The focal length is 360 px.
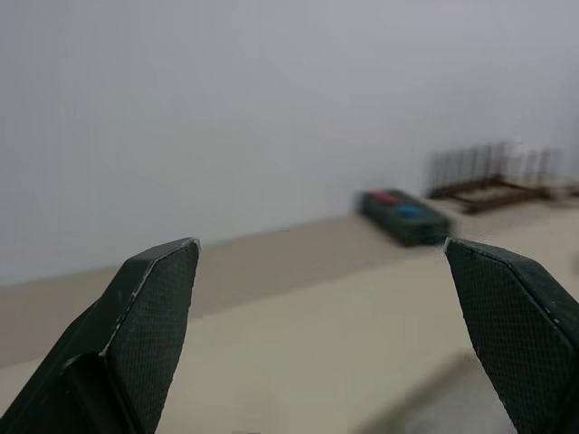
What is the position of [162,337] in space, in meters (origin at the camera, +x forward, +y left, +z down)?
(0.075, 0.027, 0.025)

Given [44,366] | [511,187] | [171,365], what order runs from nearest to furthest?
[44,366], [171,365], [511,187]

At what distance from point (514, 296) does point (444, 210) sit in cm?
64.5

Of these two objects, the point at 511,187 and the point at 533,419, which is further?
the point at 511,187

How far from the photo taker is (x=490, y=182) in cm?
75.9

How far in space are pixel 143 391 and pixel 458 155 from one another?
30.64 inches

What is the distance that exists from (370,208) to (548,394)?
22.88 inches

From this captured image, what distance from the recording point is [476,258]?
86 mm

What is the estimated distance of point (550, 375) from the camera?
0.203ft

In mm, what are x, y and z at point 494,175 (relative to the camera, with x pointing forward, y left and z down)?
(767, -439, -94)

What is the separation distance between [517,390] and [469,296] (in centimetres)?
2.5

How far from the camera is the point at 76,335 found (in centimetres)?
5.9

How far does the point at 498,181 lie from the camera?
0.761 metres

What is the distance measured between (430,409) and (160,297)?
0.859 feet

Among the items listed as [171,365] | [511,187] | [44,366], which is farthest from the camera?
[511,187]

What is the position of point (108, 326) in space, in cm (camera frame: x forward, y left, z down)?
(6.0, 3.1, 1.8)

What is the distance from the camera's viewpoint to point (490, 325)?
8.0 cm

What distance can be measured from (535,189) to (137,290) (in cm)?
82.9

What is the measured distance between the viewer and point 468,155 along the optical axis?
0.742 m

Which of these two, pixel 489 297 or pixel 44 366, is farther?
pixel 489 297

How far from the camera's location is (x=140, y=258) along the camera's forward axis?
0.257 ft

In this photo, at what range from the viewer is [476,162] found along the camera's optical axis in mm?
758
